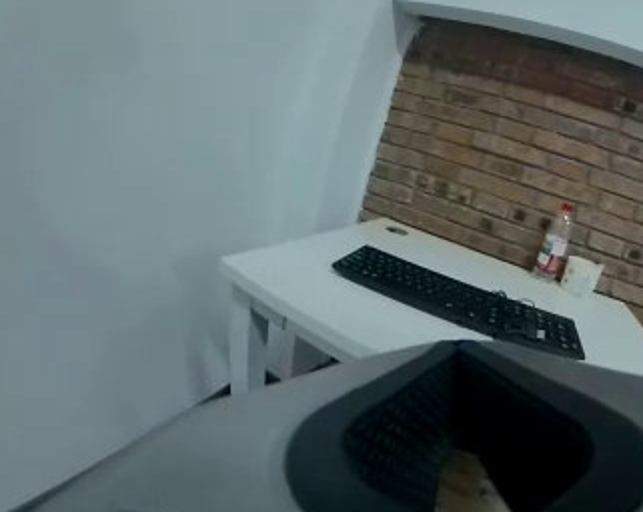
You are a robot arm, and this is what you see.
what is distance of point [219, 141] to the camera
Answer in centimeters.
Roughly 70.0 centimeters.
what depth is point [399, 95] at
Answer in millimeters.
Roughly 856 millimeters.
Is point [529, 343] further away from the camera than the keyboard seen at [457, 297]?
No.
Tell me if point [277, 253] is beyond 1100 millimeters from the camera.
No.
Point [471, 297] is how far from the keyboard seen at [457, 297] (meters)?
Roughly 0.029 meters.
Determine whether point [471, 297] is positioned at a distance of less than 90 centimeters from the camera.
Yes.
